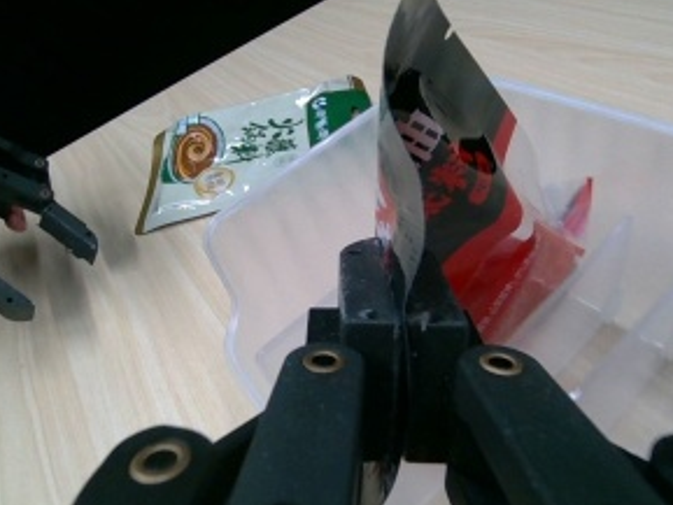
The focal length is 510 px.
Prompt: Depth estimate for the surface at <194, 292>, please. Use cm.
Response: 29.7 cm

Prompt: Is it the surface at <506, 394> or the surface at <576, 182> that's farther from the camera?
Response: the surface at <576, 182>

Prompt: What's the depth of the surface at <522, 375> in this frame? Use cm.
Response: 6.8 cm

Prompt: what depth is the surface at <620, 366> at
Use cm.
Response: 15.8 cm

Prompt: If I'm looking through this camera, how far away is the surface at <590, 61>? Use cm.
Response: 34.5 cm

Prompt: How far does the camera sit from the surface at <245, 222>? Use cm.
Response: 19.1 cm

